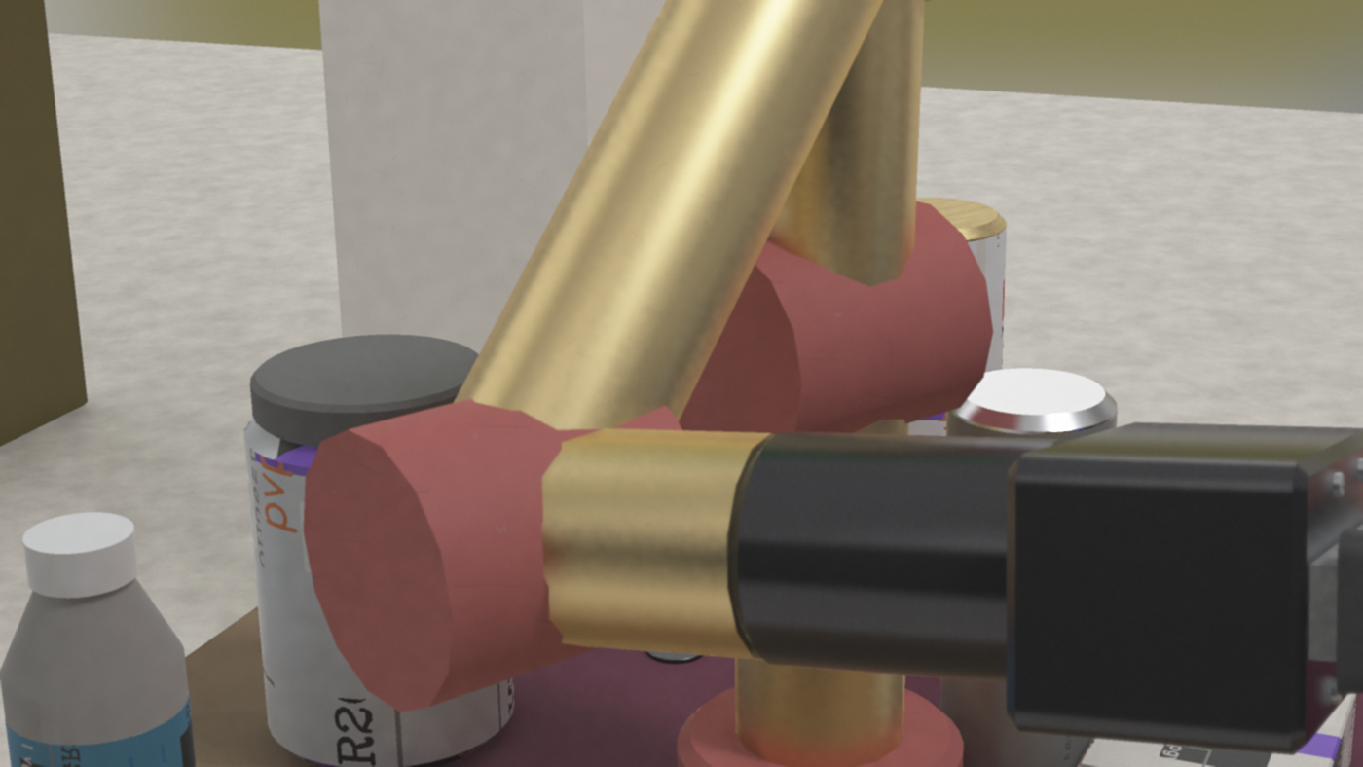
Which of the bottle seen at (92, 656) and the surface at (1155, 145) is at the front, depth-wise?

The bottle seen at (92, 656).

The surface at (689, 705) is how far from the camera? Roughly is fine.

79 centimeters.

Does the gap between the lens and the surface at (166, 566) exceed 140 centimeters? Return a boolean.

True

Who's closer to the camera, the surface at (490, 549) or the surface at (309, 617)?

The surface at (490, 549).

